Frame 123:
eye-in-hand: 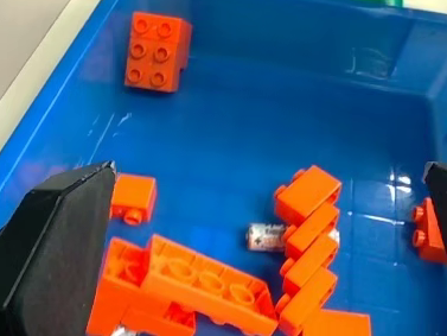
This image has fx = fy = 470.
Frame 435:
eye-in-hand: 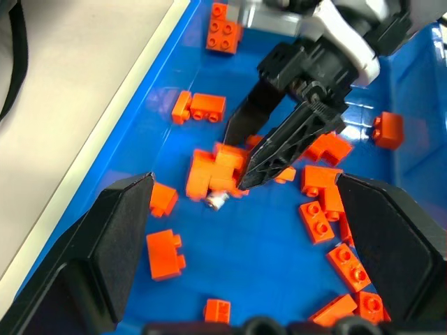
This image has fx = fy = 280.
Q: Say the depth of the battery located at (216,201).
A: 0.203 m
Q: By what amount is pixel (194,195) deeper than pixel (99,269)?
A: 0.136 m
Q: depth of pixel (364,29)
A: 0.166 m
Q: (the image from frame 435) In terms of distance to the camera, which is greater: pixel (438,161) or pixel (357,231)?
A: Pixel (438,161)
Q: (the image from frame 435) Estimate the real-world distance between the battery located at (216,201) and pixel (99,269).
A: 0.144 m
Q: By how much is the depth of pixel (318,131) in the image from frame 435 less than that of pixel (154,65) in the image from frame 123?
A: 0.113 m
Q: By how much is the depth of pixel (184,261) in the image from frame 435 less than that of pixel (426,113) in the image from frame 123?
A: 0.107 m
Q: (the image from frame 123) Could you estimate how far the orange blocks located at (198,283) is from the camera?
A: 0.194 m
